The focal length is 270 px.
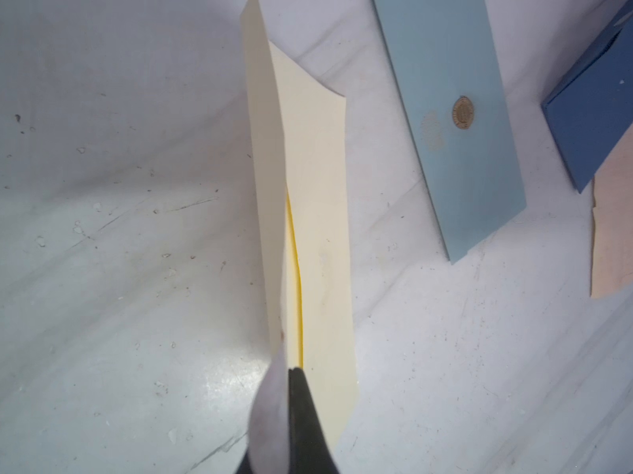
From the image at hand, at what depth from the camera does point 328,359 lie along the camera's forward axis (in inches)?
8.46

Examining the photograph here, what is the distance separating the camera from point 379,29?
0.667 feet

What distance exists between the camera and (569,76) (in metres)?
0.29

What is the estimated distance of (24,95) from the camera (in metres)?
0.12

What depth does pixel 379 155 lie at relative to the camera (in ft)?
0.71

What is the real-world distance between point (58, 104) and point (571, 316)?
516mm

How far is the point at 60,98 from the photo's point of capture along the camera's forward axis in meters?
0.13

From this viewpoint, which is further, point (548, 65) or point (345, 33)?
point (548, 65)

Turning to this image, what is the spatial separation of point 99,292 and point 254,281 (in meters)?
0.09

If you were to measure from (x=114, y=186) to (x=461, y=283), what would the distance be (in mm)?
291

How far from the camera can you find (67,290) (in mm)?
139

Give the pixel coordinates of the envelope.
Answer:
(311,185)

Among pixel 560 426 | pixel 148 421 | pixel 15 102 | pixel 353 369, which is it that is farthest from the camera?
pixel 560 426

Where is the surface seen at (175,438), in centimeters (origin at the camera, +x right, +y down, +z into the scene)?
(-9.7, 12.9, 17.4)

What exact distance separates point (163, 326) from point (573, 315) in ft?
1.46

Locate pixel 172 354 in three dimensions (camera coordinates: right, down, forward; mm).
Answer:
(-94, 72, 165)

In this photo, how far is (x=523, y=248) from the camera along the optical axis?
11.85 inches

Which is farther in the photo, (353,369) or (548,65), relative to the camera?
(548,65)
